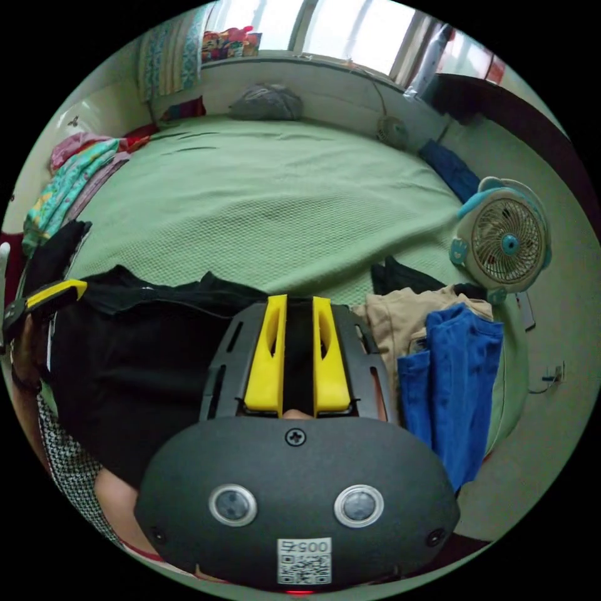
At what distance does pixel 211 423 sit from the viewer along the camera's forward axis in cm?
4.7

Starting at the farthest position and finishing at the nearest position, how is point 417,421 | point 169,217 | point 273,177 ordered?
point 273,177 > point 169,217 > point 417,421

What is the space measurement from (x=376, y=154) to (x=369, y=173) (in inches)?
12.81

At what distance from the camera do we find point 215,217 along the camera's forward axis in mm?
301

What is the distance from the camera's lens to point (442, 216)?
42.6 centimetres

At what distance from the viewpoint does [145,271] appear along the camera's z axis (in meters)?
0.243

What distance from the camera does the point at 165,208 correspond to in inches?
11.90

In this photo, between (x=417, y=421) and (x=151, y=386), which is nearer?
(x=417, y=421)

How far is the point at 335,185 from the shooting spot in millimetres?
405

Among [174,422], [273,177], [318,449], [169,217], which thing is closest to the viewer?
[318,449]

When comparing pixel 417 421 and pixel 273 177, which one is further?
pixel 273 177

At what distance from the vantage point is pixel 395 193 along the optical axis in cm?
46.1

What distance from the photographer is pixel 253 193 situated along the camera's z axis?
345 mm

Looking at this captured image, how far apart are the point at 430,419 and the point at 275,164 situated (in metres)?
0.661

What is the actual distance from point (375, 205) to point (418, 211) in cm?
18.3

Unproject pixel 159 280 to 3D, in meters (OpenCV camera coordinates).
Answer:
(-0.234, -0.043, 0.243)

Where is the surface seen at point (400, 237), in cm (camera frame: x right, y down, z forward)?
(21.2, -14.1, 31.7)

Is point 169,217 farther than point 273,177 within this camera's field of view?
No

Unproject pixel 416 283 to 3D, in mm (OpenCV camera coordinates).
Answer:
(207, -39, 270)

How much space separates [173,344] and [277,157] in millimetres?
605

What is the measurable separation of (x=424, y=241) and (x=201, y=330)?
500 millimetres

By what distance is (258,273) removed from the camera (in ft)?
0.882

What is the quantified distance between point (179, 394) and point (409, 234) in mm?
507
